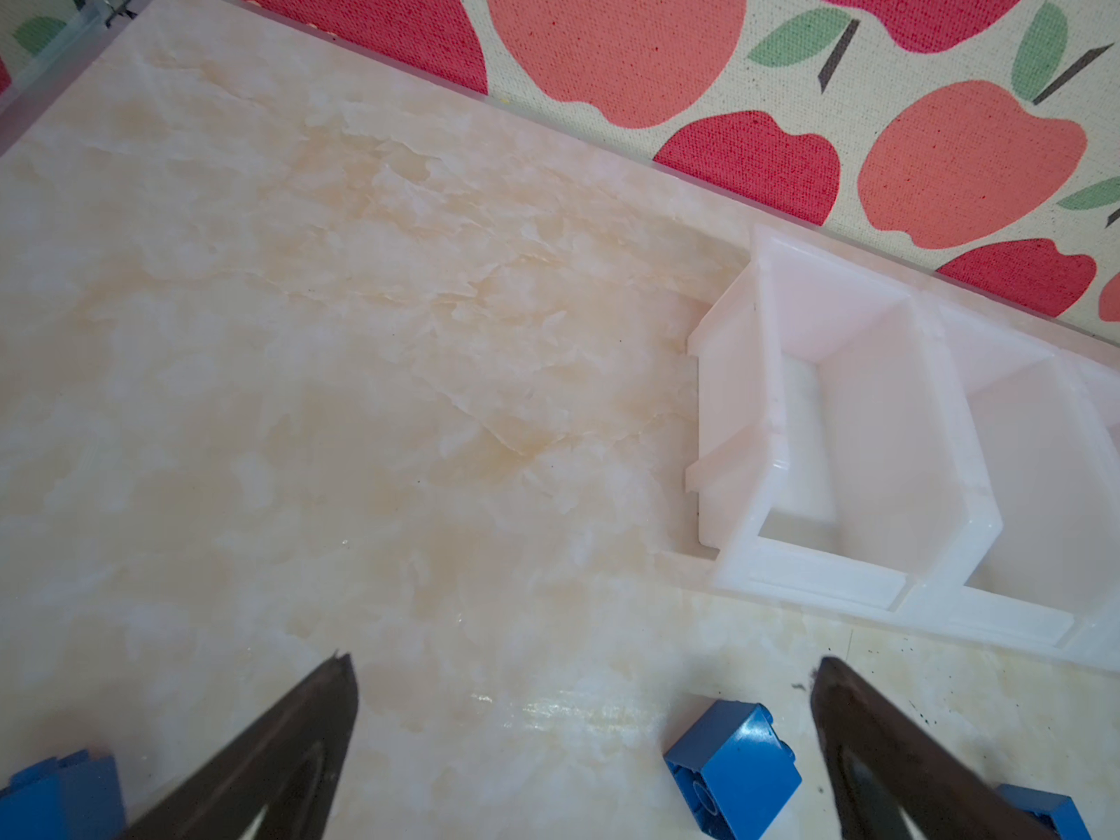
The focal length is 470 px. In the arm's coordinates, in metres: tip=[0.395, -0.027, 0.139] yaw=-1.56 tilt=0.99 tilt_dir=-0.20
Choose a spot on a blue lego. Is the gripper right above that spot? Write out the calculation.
Blue lego: pixel (729, 762)
Going straight down, the gripper lands at: (490, 683)
Error right in the picture ≈ 0.095 m
Error up in the picture ≈ -0.028 m
Picture right, in the arm's axes = (cos(yaw), sin(yaw)) = (cos(-1.56), sin(-1.56)) = (0.011, -1.000)
Picture up, in the arm's axes = (-sin(yaw), cos(yaw)) = (1.000, 0.011)
Move = error right · picture right + error up · picture up = 0.095 · (0.011, -1.000) + (-0.028) · (1.000, 0.011) = (-0.027, -0.095) m
New position = tip + move = (0.395, -0.027) + (-0.027, -0.095) = (0.368, -0.122) m
Length of the move = √((-0.027)² + (-0.095)²) = 0.099 m
Lined up (within 0.02 m)? 0.099 ≥ 0.02, so no
